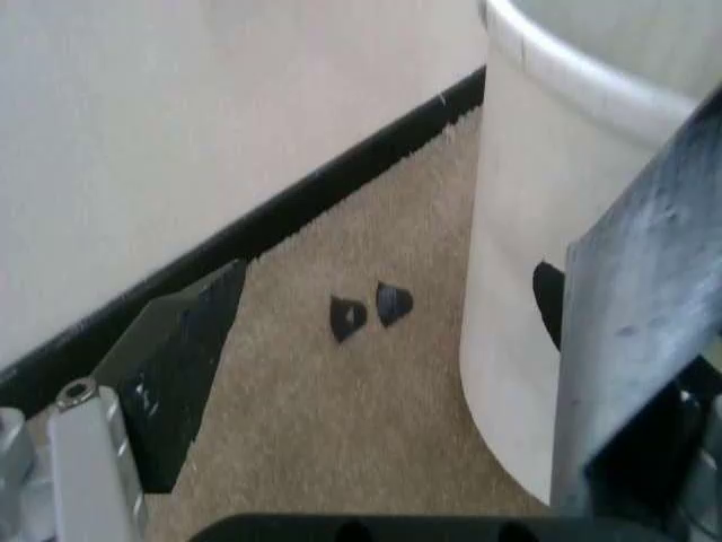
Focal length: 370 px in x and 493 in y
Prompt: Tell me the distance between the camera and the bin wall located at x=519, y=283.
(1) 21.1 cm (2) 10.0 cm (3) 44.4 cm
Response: 1

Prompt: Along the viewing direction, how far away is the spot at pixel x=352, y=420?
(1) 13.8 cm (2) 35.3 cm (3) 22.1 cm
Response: 2

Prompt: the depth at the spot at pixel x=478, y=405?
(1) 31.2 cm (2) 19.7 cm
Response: 1

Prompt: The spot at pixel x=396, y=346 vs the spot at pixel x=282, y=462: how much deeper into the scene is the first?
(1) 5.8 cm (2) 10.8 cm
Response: 1

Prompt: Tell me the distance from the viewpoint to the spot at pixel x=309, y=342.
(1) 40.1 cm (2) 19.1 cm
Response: 1

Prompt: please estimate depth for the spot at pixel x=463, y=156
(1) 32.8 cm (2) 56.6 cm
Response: 2

